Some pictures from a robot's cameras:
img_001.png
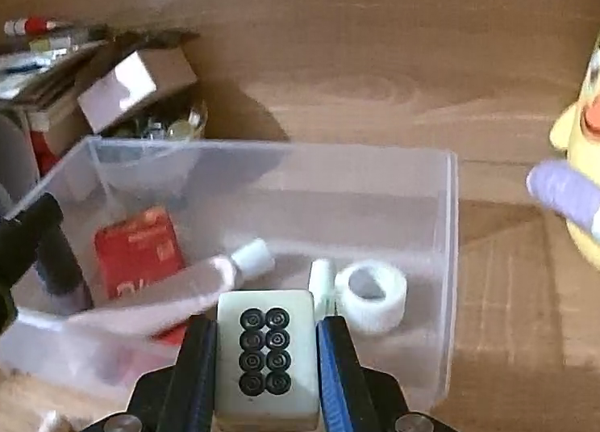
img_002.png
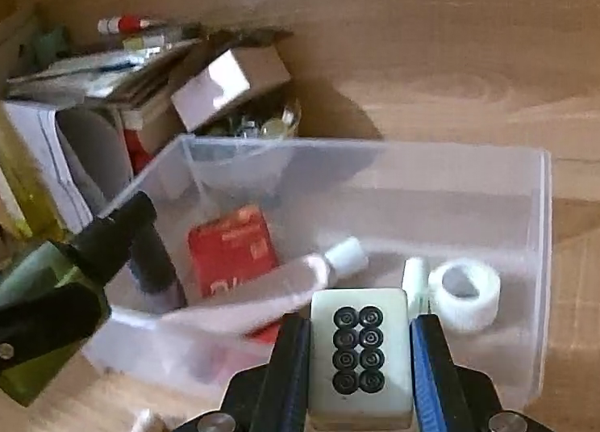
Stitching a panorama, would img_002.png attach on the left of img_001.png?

yes

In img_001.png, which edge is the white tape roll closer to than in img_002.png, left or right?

left

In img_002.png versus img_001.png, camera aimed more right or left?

left

